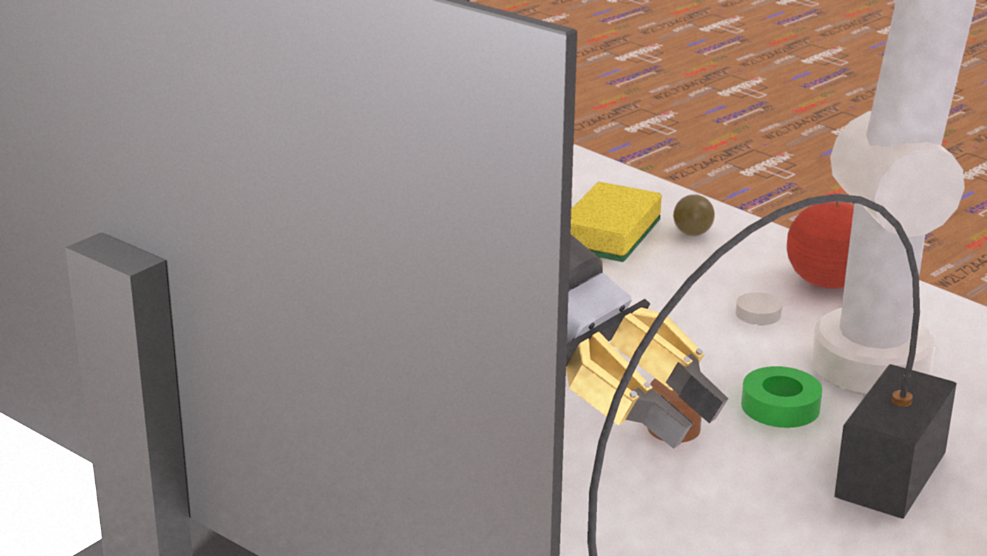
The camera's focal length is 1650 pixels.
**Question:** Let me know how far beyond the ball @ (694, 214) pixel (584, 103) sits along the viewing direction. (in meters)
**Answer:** It's 2.02 meters farther away.

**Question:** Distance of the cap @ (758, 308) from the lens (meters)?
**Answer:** Roughly 1.43 meters from the viewpoint.

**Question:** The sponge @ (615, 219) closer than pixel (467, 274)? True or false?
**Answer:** false

